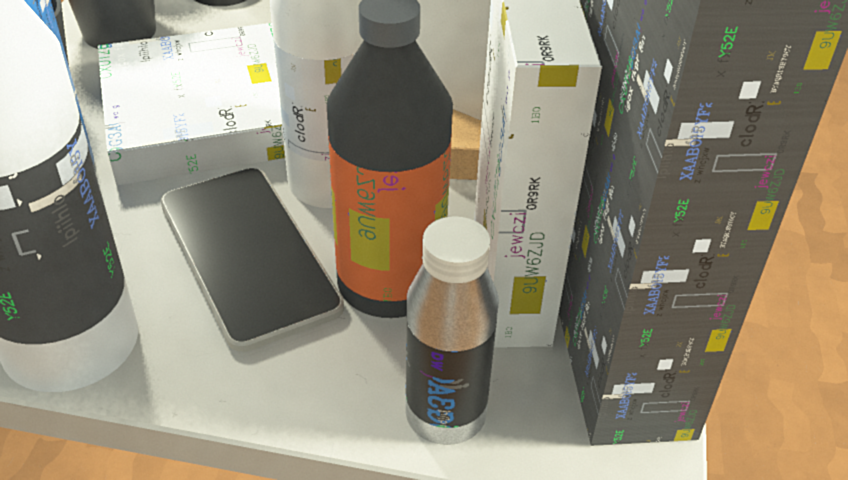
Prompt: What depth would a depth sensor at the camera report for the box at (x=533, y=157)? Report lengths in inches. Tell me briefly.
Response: About 17.7 inches from the camera.

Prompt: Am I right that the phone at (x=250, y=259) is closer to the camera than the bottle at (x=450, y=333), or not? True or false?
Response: False

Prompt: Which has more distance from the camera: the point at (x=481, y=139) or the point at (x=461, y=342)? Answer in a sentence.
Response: It's the point at (x=481, y=139).

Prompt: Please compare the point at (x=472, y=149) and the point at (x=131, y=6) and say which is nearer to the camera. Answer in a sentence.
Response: Pretty sure it's the point at (x=472, y=149).

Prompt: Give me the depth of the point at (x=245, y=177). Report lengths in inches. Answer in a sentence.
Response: Its depth is about 25.2 inches.

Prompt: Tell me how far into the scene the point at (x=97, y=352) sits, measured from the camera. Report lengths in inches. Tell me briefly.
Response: Close to 20.1 inches.

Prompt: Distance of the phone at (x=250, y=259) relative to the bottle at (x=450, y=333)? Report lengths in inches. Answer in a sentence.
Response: I'd say 7.5 inches.

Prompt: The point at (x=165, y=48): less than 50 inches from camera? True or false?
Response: True

